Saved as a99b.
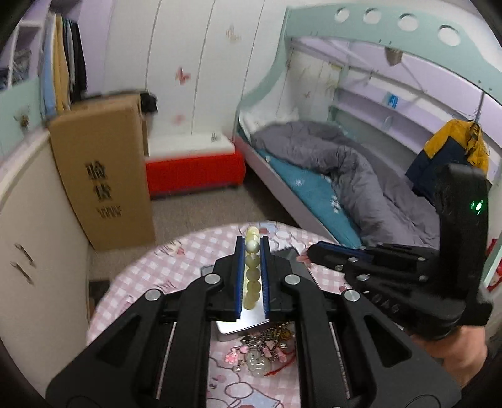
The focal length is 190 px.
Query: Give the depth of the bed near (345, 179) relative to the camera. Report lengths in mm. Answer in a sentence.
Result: In camera coordinates, the bed near (345, 179) has a depth of 1036 mm.
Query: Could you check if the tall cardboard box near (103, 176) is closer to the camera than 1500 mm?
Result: Yes.
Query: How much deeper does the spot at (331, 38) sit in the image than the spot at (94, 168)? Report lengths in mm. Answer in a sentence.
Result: Subtracting the depth of the spot at (94, 168) from that of the spot at (331, 38) gives 235 mm.
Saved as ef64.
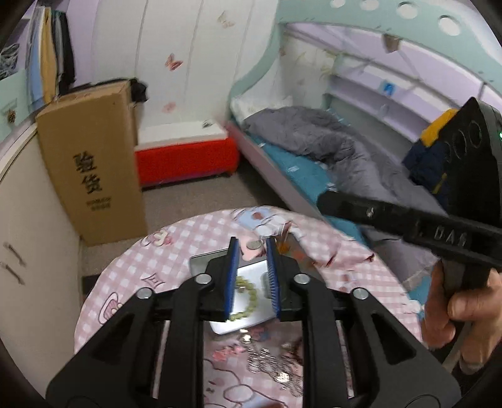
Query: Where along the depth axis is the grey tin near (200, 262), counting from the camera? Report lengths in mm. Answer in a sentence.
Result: The grey tin near (200, 262) sits 201 mm from the camera.
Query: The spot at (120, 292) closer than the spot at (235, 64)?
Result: Yes.
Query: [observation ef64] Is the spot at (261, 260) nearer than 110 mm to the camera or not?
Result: No.
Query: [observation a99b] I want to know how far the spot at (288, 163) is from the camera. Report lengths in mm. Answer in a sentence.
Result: The spot at (288, 163) sits 1245 mm from the camera.
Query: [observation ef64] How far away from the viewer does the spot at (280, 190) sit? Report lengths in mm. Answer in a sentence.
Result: Seen from the camera, the spot at (280, 190) lies at a depth of 1110 mm.
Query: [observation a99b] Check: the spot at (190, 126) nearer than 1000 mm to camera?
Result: No.
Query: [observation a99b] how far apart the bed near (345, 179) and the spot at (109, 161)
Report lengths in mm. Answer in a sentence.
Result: The direct distance between the bed near (345, 179) and the spot at (109, 161) works out to 1222 mm.
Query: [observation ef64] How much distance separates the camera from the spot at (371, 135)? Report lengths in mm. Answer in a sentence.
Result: The spot at (371, 135) is at a depth of 1540 mm.
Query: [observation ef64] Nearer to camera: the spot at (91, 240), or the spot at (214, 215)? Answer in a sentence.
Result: Of the spot at (91, 240) and the spot at (214, 215), nearest the camera position is the spot at (214, 215).
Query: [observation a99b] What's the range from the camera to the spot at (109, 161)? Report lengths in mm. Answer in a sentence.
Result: Along the camera's viewing axis, the spot at (109, 161) is 661 mm out.
